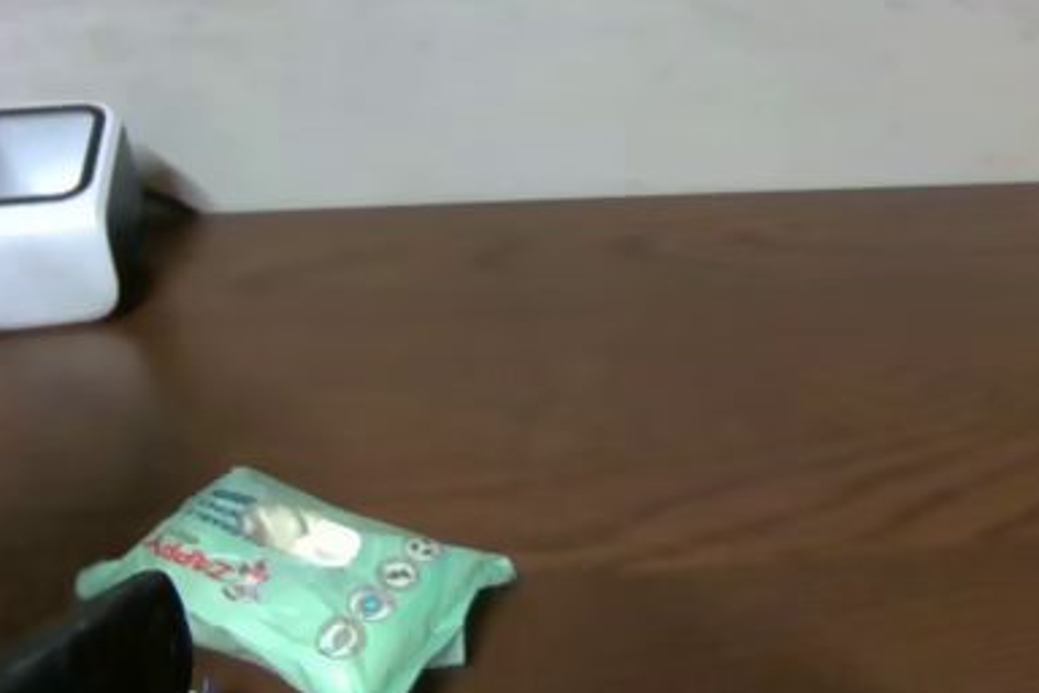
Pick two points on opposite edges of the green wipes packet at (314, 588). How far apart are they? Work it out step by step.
True span ≈ 10.6 cm
Endpoints: (169, 520), (463, 658)
Span in the image = √((463 - 169)² + (658 - 520)²) = 325 px
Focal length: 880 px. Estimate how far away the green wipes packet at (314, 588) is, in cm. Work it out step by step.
Distance from the camera = focal length · true span / span in the image = 880 · 10.6 / 325 = 28.7 cm
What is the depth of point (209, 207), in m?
0.574
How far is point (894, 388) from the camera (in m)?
0.410
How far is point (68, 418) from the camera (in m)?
0.389
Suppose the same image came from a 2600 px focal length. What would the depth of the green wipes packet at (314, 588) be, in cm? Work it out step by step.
Distance from the camera = focal length · true span / span in the image = 2600 · 10.6 / 325 = 84.8 cm
